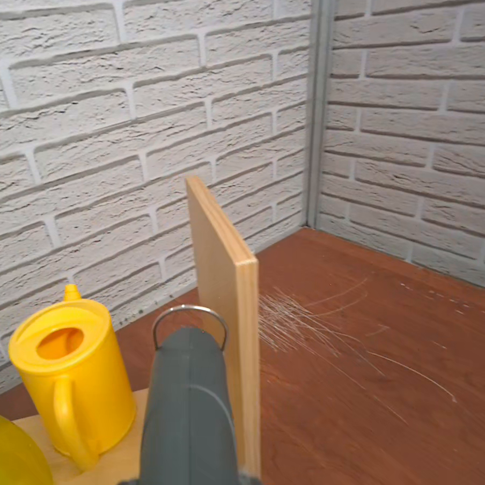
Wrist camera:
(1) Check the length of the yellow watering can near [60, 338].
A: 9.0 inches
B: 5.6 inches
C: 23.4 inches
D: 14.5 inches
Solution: B: 5.6 inches
